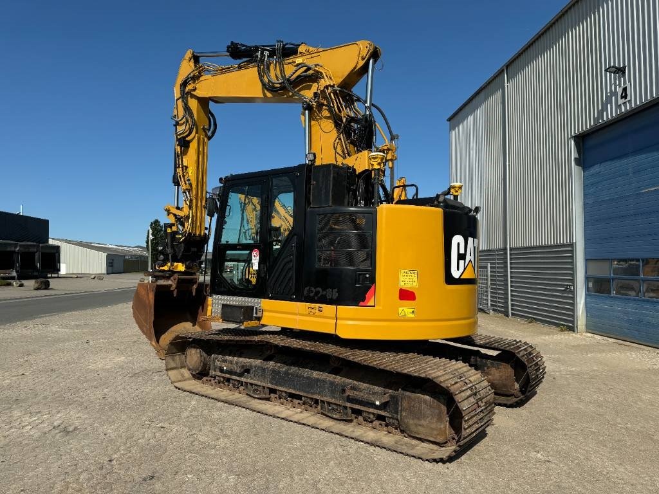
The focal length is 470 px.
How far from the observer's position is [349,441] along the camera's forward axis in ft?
16.0

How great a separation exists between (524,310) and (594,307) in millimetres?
3128

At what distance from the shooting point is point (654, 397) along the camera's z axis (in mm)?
6688

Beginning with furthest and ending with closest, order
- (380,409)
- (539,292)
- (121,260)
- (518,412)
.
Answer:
(121,260) > (539,292) > (518,412) > (380,409)

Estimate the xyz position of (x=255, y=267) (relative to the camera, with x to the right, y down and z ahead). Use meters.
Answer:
(-0.94, 0.26, 6.00)

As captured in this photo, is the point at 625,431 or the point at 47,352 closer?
the point at 625,431

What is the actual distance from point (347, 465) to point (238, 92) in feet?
20.8

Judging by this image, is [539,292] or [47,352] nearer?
[47,352]

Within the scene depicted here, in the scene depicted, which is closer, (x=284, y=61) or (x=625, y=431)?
(x=625, y=431)

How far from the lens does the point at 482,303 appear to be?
1777 cm

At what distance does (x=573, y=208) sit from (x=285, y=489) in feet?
38.6

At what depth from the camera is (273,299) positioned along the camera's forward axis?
5828 millimetres

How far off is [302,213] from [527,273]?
1147 cm

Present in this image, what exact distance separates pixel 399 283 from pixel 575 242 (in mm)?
9606

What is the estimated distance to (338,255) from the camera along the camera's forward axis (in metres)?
5.31

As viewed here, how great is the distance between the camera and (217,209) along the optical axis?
251 inches

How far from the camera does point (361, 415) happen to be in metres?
5.17

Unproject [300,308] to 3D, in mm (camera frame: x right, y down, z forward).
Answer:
(-347, 729, 5562)

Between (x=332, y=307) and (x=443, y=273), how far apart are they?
130 centimetres

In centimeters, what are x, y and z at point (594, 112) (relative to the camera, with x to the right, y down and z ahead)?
(681, -345, 1205)

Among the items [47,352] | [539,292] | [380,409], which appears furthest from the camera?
[539,292]

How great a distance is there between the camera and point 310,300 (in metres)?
5.48

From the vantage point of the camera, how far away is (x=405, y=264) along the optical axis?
5.10m
